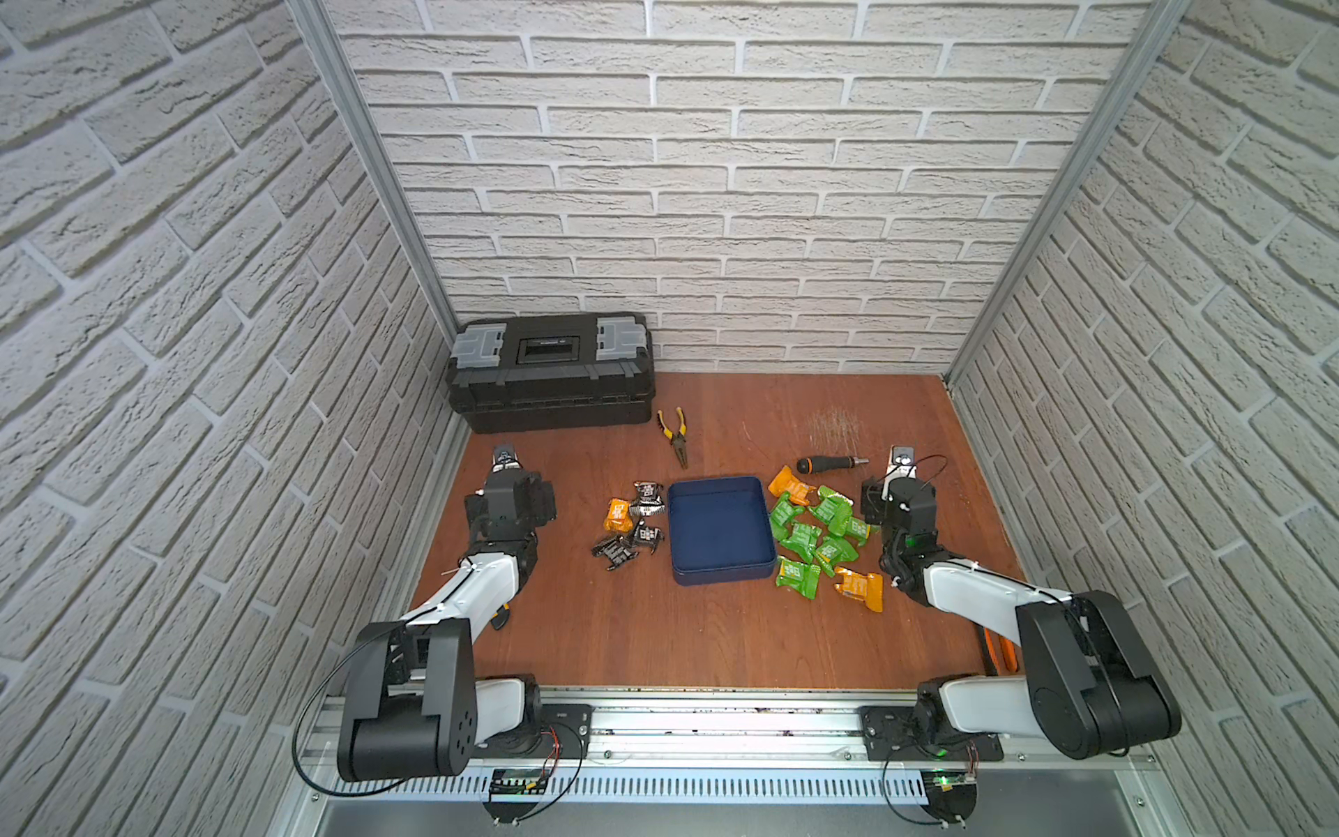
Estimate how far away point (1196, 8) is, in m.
0.683
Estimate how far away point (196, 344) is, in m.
0.555
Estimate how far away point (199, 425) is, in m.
0.562
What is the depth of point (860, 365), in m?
1.261
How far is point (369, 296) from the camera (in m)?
0.872
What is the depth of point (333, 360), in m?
0.776
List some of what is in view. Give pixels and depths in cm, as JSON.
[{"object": "black toolbox grey latches", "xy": [563, 370], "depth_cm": 99.9}]
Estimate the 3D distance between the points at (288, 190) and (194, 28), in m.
0.177
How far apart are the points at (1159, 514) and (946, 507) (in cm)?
33.1
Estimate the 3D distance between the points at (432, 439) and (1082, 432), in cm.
124.8
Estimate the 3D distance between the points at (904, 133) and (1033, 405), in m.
0.567
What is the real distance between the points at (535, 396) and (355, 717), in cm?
68.1
